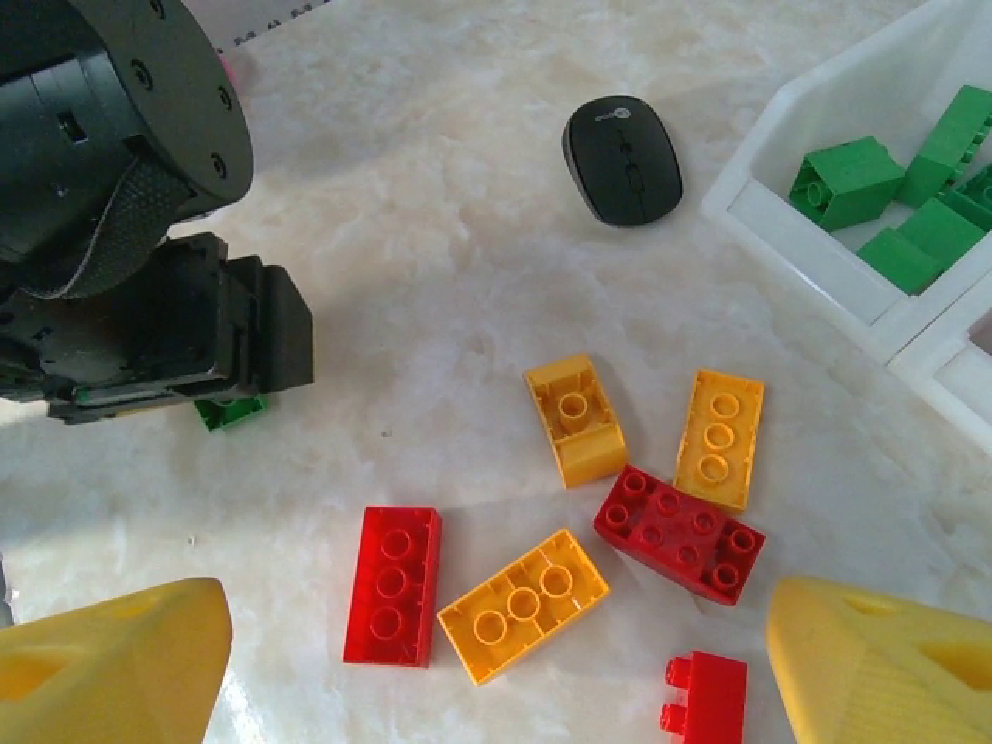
A tray lid slides in from the camera's right side. Which is hidden first: the small green brick located at (845, 185) or the red lego located at (391, 620)?
the small green brick
To swap the black mouse and the small green brick located at (845, 185), which way should someone at the camera slide the black mouse, left or right?
right
To widen the gap between the red lego located at (391, 620) and the black mouse by moving only the black mouse, should it be shoved left or right in the image?
right
